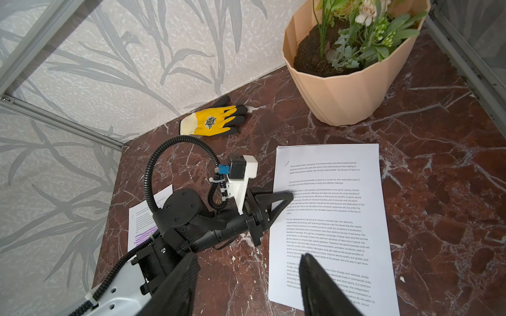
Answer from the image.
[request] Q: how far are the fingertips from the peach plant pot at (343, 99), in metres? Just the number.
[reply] 0.30
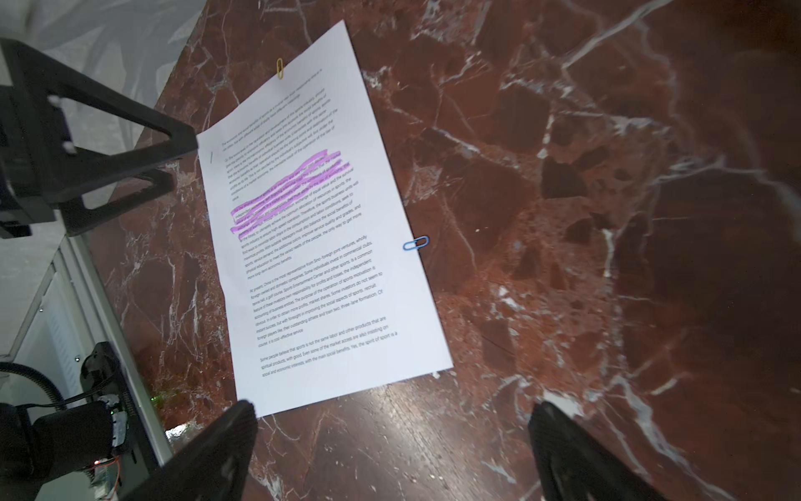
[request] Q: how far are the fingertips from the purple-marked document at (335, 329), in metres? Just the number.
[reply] 0.15
